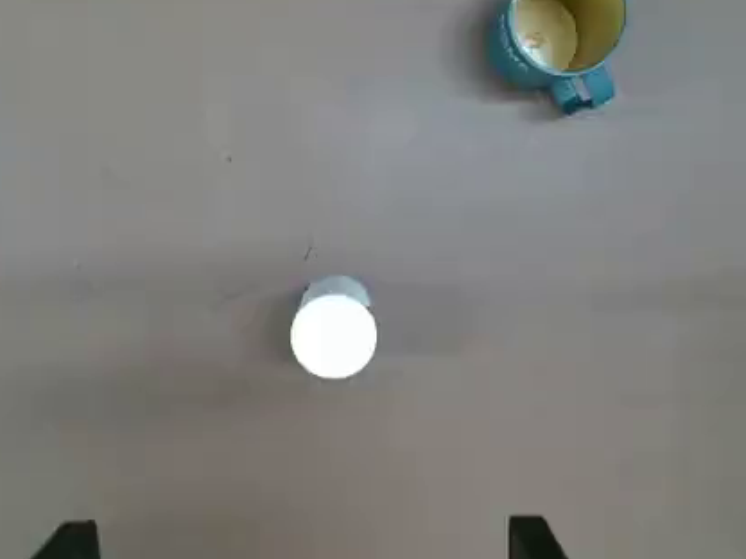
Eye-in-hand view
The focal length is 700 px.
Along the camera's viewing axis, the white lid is 461 mm out.
